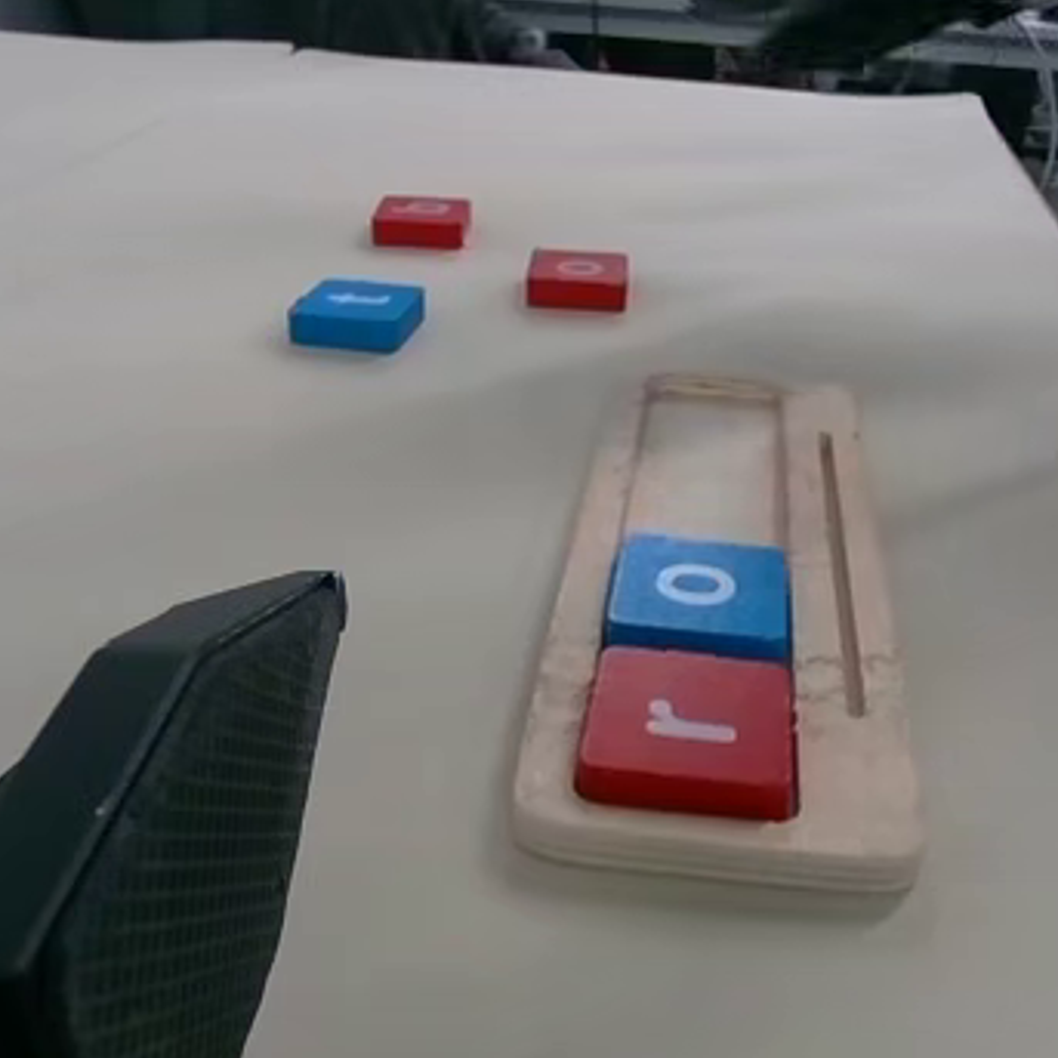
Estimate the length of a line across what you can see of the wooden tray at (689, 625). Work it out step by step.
Real span ≈ 5.6 cm
Opposite edges: (554, 612), (895, 646)
Apparent span = sqrt((895 - 554)^2 + (646 - 612)^2) = 343 px
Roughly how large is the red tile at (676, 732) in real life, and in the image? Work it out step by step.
Real span ≈ 2.9 cm
Opposite edges: (588, 724), (794, 744)
Apparent span = sqrt((794 - 588)^2 + (744 - 724)^2) = 207 px
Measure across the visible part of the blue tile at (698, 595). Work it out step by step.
Real span ≈ 2.9 cm
Opposite edges: (611, 588), (787, 604)
Apparent span = sqrt((787 - 611)^2 + (604 - 588)^2) = 177 px
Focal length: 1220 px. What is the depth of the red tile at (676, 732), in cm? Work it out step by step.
Distance = focal length * real span / apparent span = 1220 * 2.9 / 207 = 17.1 cm
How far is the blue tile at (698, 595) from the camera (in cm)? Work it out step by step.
Distance = focal length * real span / apparent span = 1220 * 2.9 / 177 = 20.0 cm
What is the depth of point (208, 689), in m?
0.07
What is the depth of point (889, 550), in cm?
24.0
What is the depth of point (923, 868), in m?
0.17
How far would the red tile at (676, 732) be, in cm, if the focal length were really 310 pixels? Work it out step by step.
Distance = focal length * real span / apparent span = 310 * 2.9 / 207 = 4.3 cm
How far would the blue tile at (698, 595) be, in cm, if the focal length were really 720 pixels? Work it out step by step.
Distance = focal length * real span / apparent span = 720 * 2.9 / 177 = 11.8 cm
